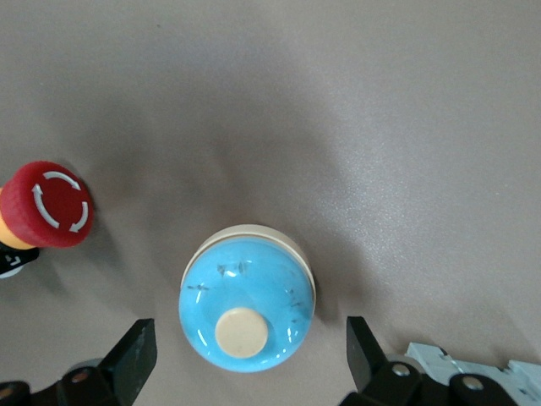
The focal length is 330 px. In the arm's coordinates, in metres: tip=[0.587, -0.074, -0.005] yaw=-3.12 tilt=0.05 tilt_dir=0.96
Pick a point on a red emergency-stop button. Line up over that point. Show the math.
Red emergency-stop button: pixel (46, 203)
Spot straight below the gripper: (251, 323)
Gap right in the image ~ -0.079 m
Gap up in the image ~ 0.066 m
Image right, in the arm's axes = (cos(yaw), sin(yaw)) = (cos(-3.12), sin(-3.12)) = (-1.000, -0.022)
Image up, in the arm's axes = (-sin(yaw), cos(yaw)) = (0.022, -1.000)
Move = gap right * image right + gap up * image up = -0.079 * (-1.000, -0.022) + 0.066 * (0.022, -1.000) = (0.080, -0.064) m
New position = tip + move = (0.587, -0.074) + (0.080, -0.064) = (0.667, -0.138) m
Distance to move = sqrt(0.080**2 + (-0.064)**2) = 0.102 m
Lined up before the move (within 0.02 m)? 0.102 >= 0.02, so no
